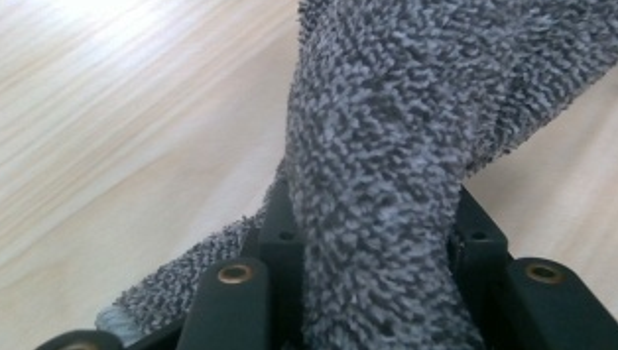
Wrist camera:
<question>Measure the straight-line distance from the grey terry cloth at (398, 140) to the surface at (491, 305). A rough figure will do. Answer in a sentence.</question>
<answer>They're about 32 millimetres apart.</answer>
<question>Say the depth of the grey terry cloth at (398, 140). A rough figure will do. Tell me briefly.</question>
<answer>Depth: 70 millimetres.</answer>
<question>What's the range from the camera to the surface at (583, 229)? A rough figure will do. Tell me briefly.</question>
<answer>Depth: 132 millimetres.</answer>
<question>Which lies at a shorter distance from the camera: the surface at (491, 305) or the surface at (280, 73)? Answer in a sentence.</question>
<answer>It's the surface at (491, 305).</answer>
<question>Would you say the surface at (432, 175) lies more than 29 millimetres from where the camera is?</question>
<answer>Yep.</answer>
